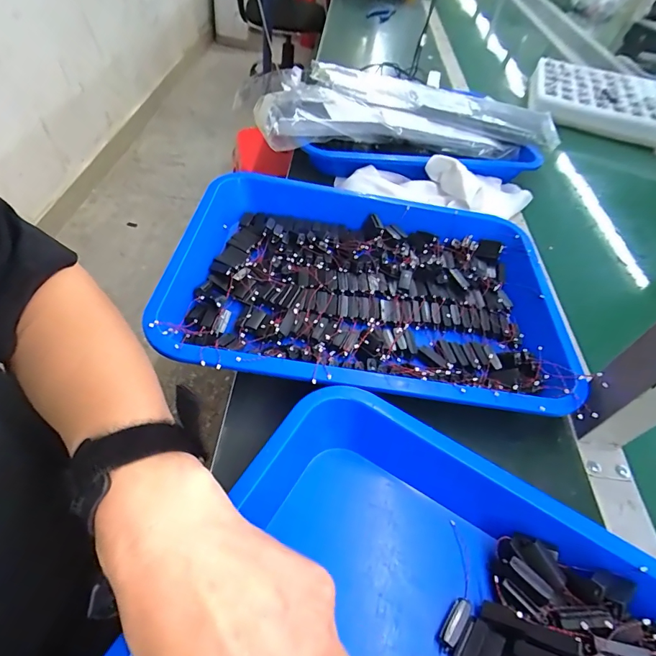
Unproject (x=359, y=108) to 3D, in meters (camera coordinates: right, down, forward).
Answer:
(0.042, -0.294, 0.545)

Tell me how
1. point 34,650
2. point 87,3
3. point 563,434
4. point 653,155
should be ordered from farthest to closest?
point 87,3 → point 653,155 → point 563,434 → point 34,650

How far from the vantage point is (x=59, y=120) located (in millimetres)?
1304

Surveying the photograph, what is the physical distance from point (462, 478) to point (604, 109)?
2.826ft

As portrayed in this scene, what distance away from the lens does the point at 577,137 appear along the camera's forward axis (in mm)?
806

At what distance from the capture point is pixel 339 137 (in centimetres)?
54.1

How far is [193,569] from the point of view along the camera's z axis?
0.168 meters

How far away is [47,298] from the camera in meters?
0.246

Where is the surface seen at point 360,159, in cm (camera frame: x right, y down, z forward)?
(4.2, -22.1, 53.1)

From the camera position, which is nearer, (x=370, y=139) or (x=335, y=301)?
(x=335, y=301)

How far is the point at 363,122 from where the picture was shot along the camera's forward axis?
54.8cm

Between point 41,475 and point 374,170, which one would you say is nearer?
point 41,475

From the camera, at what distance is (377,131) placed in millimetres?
556

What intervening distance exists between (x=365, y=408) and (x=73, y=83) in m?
1.604

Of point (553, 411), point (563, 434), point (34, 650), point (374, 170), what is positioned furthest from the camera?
point (374, 170)

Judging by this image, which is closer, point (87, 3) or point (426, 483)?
point (426, 483)

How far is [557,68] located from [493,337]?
33.40 inches

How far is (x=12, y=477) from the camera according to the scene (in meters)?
0.222

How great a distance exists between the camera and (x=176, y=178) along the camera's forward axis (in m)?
1.675

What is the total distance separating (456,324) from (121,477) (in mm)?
322

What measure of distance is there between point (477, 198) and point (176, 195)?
4.523ft

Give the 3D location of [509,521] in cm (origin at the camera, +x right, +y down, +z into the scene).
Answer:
(12.5, 13.3, 27.9)

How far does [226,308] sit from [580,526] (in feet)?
1.045
